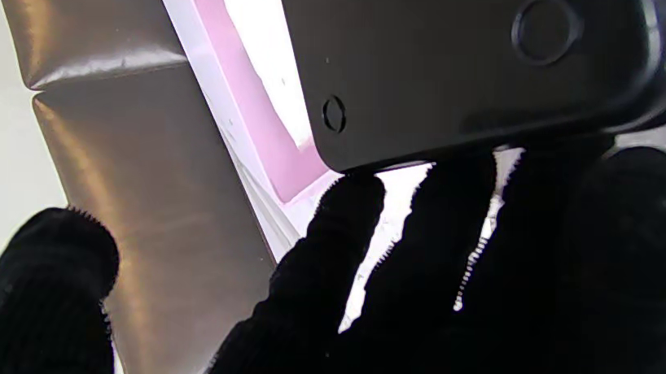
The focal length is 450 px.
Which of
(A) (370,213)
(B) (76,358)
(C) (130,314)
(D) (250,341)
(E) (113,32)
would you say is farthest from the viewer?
(E) (113,32)

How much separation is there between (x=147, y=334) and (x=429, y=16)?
18.78 inches

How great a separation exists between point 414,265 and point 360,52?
48 millimetres

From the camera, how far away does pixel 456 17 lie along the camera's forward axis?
0.254 feet

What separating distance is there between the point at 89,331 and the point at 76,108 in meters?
0.53

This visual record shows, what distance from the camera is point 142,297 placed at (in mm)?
473

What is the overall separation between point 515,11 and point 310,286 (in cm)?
6.8

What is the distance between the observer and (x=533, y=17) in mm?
67

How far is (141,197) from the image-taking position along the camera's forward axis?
0.51 metres

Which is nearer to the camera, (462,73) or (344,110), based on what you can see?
(462,73)

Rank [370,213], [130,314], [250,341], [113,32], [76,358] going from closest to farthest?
[76,358] → [250,341] → [370,213] → [130,314] → [113,32]

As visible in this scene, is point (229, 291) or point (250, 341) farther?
point (229, 291)

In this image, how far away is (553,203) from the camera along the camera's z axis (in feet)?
0.26

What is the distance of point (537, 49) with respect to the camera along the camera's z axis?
6.8cm

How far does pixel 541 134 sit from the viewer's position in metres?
0.07

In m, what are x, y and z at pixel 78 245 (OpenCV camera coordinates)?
(-0.045, 0.010, 0.077)

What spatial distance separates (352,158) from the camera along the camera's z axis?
0.12m

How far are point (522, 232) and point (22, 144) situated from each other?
0.56 m

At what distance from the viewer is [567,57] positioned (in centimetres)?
6.5

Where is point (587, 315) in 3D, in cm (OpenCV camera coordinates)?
(3.6, 1.8, 6.3)

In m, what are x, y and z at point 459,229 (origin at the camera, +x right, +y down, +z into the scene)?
(0.027, 0.009, 0.096)

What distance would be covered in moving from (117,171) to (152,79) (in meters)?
0.13

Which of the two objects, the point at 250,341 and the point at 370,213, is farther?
the point at 370,213
